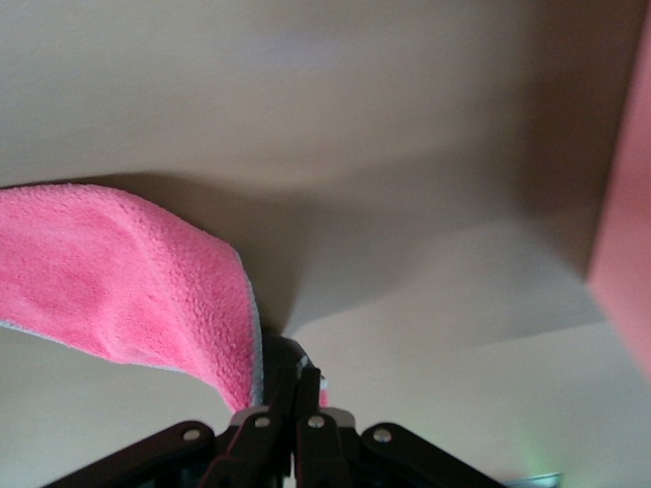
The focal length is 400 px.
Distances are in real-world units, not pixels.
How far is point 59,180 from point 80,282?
0.211 feet

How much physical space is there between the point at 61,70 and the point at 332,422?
198 millimetres

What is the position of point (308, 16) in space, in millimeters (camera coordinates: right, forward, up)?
(-8, 182, 104)

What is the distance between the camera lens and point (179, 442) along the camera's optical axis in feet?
0.345

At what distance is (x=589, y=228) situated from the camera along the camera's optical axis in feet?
0.863

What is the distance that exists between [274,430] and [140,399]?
286 millimetres

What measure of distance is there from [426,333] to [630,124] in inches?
7.47

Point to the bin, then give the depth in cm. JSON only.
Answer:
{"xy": [628, 234], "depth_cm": 22.4}

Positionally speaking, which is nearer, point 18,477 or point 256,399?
point 256,399

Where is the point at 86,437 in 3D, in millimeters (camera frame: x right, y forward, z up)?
(-226, 376, -183)

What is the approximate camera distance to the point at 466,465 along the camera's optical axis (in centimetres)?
9.8

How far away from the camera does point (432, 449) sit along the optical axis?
105 mm

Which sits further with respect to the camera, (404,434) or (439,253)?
(439,253)

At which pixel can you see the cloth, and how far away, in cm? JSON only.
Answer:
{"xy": [129, 285], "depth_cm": 24.3}

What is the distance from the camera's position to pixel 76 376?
0.323m

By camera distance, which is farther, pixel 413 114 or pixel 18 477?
pixel 18 477

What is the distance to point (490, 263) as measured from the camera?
0.277 metres

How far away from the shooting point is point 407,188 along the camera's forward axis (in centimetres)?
23.8

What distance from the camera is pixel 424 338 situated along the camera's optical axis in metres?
0.320
